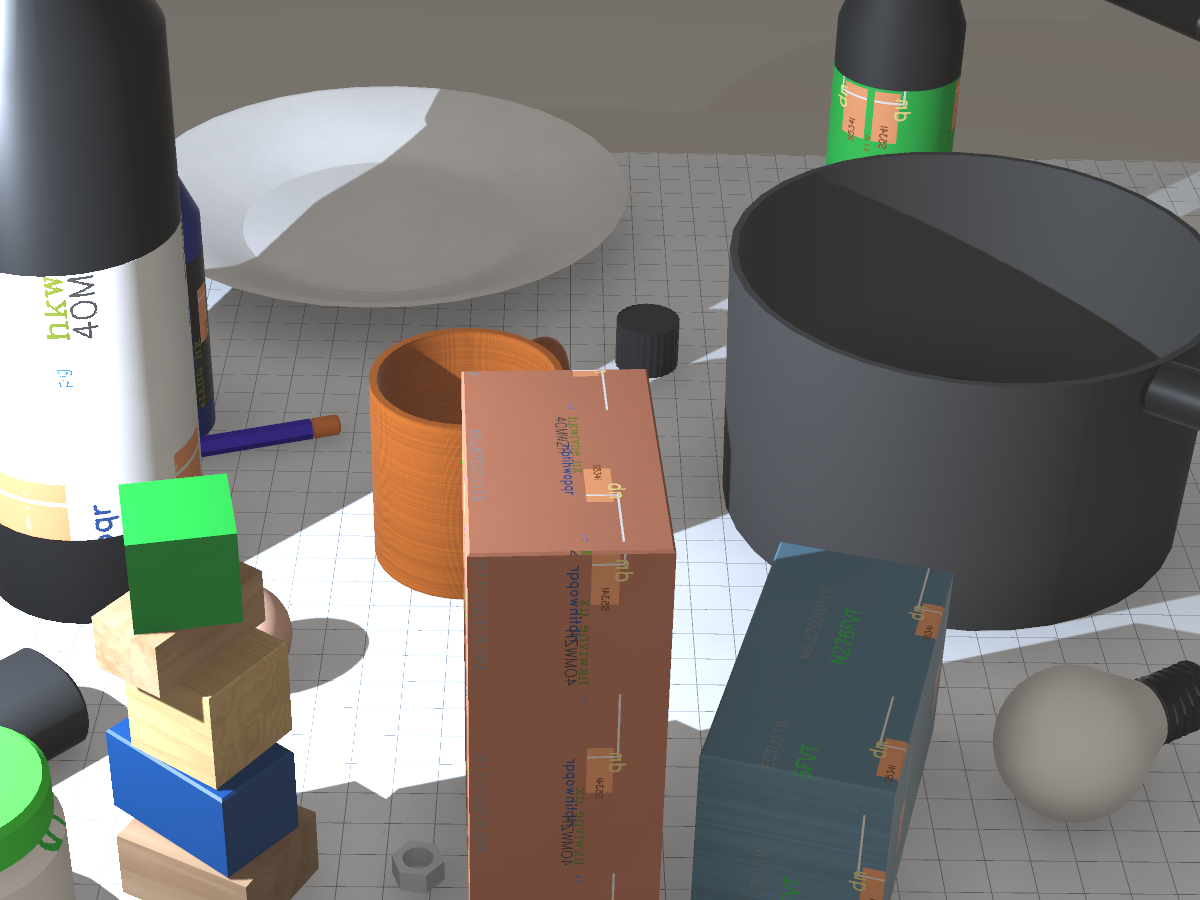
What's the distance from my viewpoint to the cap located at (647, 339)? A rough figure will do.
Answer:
Approx. 1081 millimeters.
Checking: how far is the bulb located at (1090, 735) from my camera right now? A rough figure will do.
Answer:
Approx. 808 millimeters.
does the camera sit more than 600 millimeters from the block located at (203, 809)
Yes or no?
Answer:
Yes.
